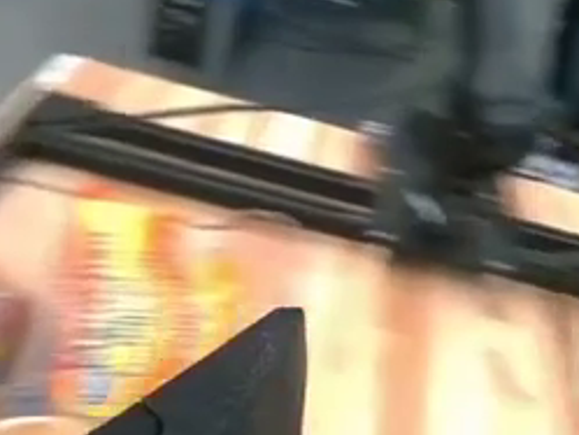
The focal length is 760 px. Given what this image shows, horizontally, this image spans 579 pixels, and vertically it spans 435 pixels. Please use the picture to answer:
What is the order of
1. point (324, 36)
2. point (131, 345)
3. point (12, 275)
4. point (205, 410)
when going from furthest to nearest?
point (324, 36), point (12, 275), point (131, 345), point (205, 410)

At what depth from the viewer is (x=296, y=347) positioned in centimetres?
9.5

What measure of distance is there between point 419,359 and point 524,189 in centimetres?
31.0

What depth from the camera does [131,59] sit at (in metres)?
2.577

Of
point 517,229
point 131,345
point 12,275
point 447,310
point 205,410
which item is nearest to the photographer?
point 205,410

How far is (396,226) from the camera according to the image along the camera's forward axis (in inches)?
26.09

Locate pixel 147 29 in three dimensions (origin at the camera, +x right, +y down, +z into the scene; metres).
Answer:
(-0.495, -0.671, 2.767)

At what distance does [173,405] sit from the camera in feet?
0.247

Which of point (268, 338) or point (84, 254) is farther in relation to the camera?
point (84, 254)

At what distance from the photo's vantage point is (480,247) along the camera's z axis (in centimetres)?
66.1

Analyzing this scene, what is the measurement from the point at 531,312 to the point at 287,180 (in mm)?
251

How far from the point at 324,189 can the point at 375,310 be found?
0.489 feet

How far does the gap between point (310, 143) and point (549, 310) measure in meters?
0.296

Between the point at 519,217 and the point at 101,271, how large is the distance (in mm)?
458

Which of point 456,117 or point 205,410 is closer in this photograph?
point 205,410

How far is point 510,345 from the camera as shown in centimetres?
60.0

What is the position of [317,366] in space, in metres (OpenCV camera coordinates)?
(0.021, 0.107, 0.543)

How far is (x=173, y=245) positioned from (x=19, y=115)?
0.317m

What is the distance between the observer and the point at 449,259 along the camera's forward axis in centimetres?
66.1

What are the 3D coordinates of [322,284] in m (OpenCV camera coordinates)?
(0.028, 0.055, 0.615)

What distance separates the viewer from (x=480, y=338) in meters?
0.598

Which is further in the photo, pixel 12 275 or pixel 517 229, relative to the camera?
pixel 517 229

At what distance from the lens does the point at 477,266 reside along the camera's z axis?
0.661m
